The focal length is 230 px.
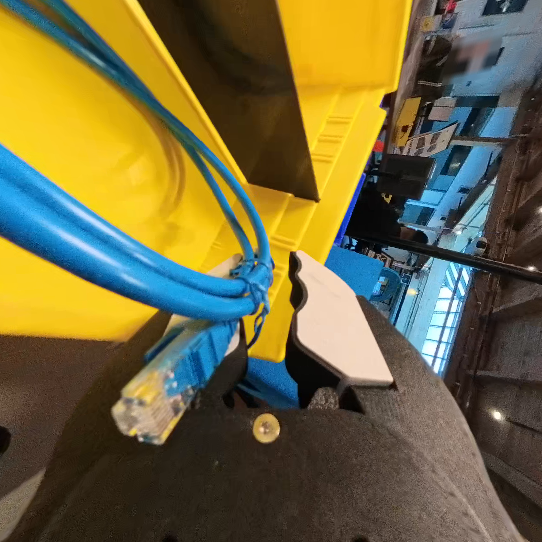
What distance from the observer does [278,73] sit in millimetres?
111

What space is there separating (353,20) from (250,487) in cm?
29.1

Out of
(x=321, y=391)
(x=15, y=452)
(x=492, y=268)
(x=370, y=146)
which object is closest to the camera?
(x=321, y=391)

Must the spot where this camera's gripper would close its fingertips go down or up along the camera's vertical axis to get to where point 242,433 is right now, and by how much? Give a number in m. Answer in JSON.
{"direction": "down", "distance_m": 0.043}

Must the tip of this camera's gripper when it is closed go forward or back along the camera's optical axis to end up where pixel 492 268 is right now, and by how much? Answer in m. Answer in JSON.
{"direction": "forward", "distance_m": 0.793}

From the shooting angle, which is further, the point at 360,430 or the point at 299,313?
the point at 299,313

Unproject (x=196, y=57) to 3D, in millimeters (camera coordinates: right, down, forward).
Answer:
(-40, -115, 123)

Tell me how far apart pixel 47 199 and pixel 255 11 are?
11.3cm

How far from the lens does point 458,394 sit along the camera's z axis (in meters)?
4.49

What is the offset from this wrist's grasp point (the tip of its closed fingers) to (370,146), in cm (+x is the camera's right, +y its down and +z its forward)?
(9.1, -10.5, 6.2)

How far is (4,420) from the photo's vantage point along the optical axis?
0.398 feet

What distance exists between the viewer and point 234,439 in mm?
48

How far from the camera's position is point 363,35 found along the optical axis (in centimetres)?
19.2

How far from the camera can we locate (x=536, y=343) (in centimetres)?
351.6

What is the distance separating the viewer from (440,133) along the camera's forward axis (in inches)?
82.60

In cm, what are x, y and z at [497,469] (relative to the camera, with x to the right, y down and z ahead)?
(297.0, 260.7, 298.1)

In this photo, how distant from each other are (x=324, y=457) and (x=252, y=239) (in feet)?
0.54

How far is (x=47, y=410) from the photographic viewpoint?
0.14 m

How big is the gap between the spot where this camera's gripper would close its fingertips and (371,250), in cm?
246.1

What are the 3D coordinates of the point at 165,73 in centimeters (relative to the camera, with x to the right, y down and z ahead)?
(-6.2, -11.5, 13.3)

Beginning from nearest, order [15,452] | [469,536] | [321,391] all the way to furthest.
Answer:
[469,536], [321,391], [15,452]

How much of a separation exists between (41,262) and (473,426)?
20.484 ft

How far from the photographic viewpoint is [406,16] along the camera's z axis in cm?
17.3

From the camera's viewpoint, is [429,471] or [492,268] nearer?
[429,471]

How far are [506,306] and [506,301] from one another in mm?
781

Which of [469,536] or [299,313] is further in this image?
[299,313]

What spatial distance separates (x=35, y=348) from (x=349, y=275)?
0.50 m
